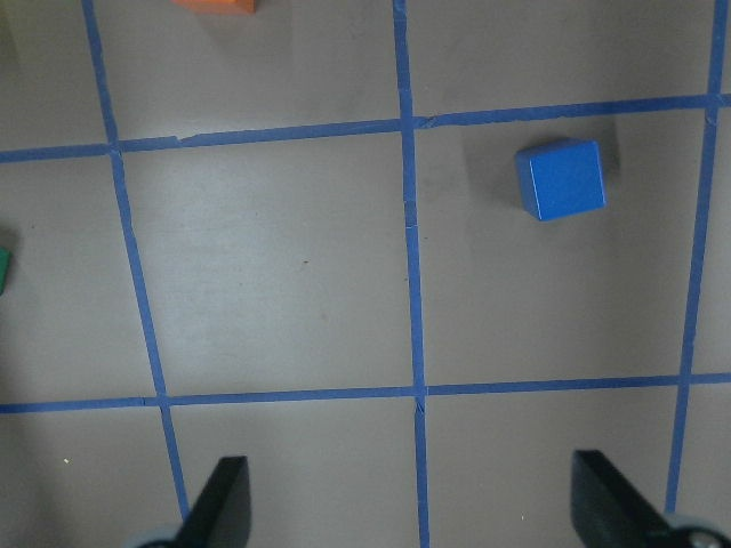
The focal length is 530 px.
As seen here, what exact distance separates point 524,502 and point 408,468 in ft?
0.398

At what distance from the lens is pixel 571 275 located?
45.6 cm

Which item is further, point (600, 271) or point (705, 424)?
point (705, 424)

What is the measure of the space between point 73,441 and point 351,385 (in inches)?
11.28

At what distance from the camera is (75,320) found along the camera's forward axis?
49.1 cm

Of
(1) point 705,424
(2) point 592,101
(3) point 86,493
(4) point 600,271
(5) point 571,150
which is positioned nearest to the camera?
(5) point 571,150

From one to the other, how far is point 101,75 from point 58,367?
273mm

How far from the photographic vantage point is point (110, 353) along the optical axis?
499 millimetres

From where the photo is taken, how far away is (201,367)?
49.8cm

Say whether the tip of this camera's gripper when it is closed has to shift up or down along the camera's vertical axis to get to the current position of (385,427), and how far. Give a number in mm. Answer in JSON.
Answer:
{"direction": "down", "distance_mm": 87}

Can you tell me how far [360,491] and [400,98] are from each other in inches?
14.75

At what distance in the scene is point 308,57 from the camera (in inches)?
16.41

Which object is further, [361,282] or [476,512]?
[476,512]

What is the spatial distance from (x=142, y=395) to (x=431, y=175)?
1.121 feet

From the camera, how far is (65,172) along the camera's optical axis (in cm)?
45.4

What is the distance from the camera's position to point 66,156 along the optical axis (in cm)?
45.0

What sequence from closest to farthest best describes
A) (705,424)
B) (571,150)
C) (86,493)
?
(571,150) < (705,424) < (86,493)

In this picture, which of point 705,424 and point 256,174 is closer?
point 256,174

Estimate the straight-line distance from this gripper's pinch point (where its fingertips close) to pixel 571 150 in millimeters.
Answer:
296

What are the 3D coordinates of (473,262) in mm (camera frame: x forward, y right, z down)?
(457, 92, -12)

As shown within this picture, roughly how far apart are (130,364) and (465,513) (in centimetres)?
35.8

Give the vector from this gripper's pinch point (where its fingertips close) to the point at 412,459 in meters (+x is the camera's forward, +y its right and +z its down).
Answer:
(0.356, 0.032, 0.121)

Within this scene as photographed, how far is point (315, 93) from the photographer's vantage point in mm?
424

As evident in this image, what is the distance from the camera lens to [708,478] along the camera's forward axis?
50.6 cm

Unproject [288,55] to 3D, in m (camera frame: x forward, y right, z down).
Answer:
(0.417, -0.062, -0.174)

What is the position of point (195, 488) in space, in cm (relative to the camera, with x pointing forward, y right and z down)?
(53.5, -17.3, 21.5)

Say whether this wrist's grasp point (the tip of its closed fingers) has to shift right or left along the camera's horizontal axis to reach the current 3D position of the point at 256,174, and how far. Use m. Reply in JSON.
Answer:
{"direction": "left", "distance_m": 0.105}
